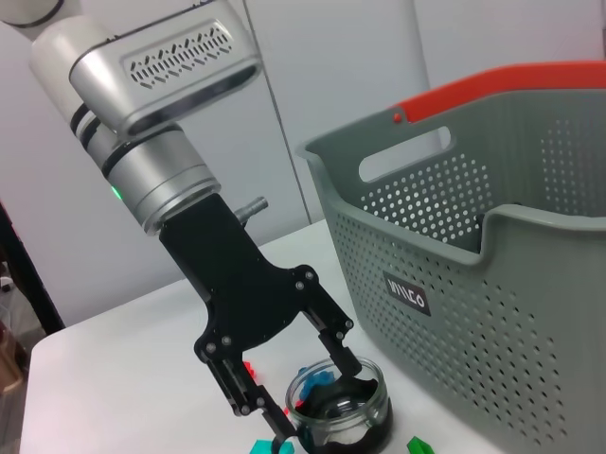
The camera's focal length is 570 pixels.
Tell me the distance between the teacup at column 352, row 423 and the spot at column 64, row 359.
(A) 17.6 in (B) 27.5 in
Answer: A
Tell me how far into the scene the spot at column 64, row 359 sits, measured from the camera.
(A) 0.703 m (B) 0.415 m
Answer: A
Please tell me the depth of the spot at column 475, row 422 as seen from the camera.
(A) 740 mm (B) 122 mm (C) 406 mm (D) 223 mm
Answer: C
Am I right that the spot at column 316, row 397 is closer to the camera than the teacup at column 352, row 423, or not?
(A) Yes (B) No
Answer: B
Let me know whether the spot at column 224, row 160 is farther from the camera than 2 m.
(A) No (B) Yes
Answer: A
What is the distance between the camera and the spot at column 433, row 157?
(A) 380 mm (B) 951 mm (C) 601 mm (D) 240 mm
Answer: C
